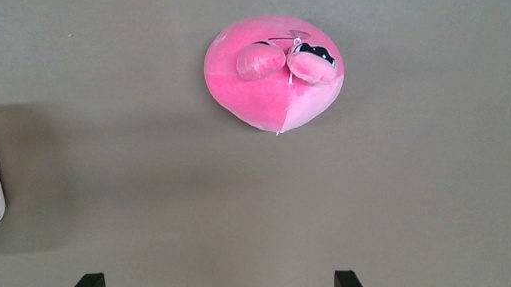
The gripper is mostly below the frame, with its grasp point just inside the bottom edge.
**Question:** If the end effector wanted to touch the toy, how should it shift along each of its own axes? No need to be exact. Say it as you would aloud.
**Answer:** right: forty-six millimetres, up: eighty-five millimetres, forward: two hundred ninety-eight millimetres

